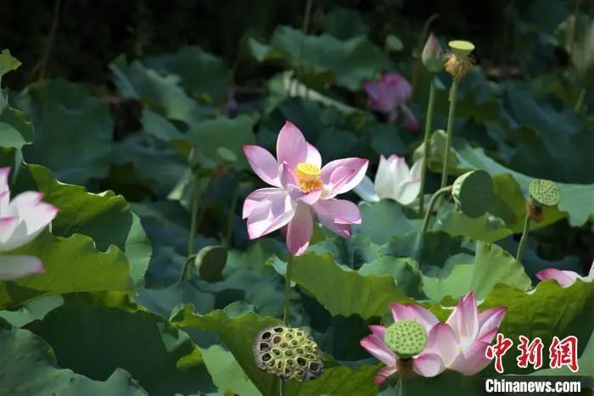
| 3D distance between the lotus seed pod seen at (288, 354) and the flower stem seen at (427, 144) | 0.99 metres |
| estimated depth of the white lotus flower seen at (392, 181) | 3.25 metres |
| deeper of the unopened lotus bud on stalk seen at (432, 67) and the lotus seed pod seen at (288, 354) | the unopened lotus bud on stalk |
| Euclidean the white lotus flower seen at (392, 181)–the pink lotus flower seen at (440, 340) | 0.95 metres |
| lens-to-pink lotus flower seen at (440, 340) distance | 2.33 metres |
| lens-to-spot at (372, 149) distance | 3.94 metres |
